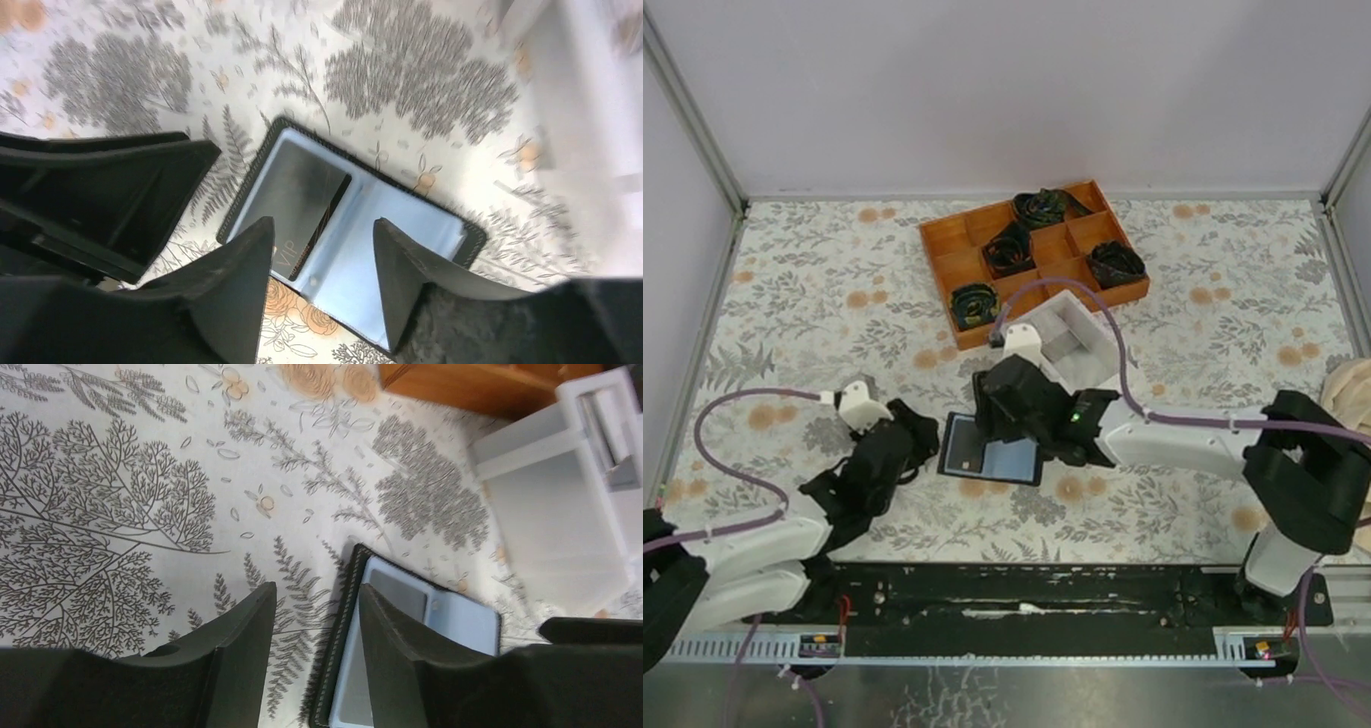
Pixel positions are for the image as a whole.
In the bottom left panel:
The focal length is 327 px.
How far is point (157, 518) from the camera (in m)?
0.15
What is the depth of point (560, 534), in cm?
24.2
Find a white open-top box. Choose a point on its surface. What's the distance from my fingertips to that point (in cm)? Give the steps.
Where the fingertips would meet: at (318, 590), depth: about 14.9 cm
White open-top box: at (554, 515), depth: about 24.1 cm
Ahead = object depth - fingertip depth = 24.1 - 14.9 = 9.2 cm
Right of the fingertips: about 17.5 cm
Down from the fingertips: about -4.4 cm
Straight-line distance = sqrt(ahead^2 + right^2 + down^2) = sqrt(9.2^2 + 17.5^2 + (-4.4)^2) = 20.3 cm
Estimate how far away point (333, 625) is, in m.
0.19
